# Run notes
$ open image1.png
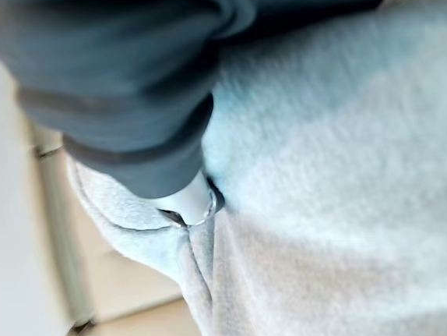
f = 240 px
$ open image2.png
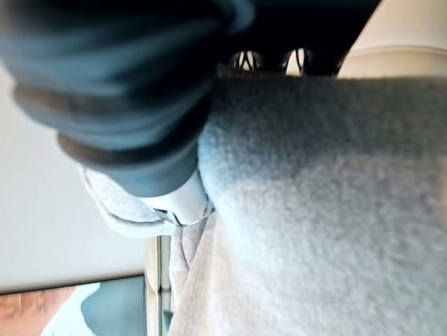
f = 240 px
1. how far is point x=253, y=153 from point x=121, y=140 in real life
0.041 meters
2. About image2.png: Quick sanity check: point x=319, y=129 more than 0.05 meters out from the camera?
yes
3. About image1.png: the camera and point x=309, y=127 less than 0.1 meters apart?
yes
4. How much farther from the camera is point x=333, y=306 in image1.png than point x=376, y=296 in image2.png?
0.029 meters
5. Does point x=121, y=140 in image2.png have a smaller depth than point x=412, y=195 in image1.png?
yes
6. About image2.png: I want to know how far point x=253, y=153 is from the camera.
0.082 meters
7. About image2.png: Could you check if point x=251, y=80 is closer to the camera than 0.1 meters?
yes
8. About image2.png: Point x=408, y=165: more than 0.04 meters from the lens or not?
yes
